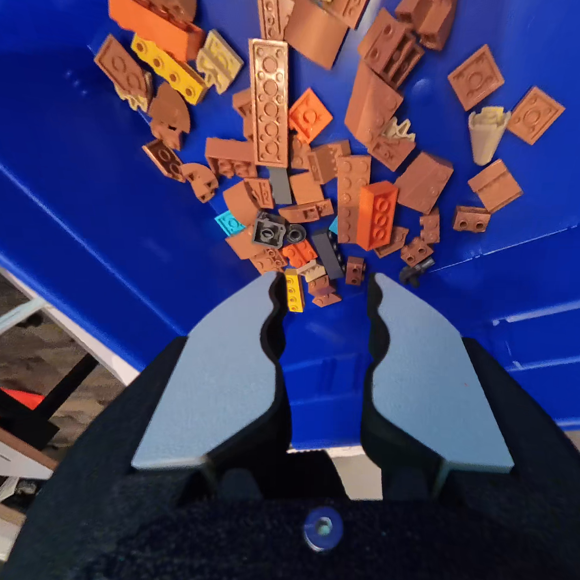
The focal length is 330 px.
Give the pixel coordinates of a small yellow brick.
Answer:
(294, 291)

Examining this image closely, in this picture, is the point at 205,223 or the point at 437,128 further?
the point at 205,223

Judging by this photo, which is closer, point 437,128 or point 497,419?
point 497,419

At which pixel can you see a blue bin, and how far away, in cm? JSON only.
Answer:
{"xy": [65, 127], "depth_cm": 15.9}

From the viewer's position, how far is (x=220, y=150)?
0.177 meters

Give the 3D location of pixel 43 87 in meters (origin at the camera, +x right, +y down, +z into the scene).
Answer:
(-0.102, -0.084, 0.157)

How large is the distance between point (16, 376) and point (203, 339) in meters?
3.232

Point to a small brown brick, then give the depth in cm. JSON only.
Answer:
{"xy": [356, 269], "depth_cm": 20.3}

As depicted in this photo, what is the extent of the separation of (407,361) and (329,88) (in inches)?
5.18

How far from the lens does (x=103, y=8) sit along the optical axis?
0.496ft

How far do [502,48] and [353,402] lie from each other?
0.167 meters

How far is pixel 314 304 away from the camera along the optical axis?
0.241 meters

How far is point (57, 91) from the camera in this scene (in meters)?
0.161

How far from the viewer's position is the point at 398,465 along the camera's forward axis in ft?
0.215

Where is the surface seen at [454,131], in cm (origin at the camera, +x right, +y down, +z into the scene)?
(7.6, -7.2, 14.6)

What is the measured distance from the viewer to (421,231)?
17.4 centimetres

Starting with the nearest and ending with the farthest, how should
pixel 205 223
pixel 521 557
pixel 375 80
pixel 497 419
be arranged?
pixel 521 557 < pixel 497 419 < pixel 375 80 < pixel 205 223

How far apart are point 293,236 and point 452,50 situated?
4.54 inches

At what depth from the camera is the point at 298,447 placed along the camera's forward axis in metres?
0.170

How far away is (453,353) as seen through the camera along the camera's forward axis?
81 millimetres
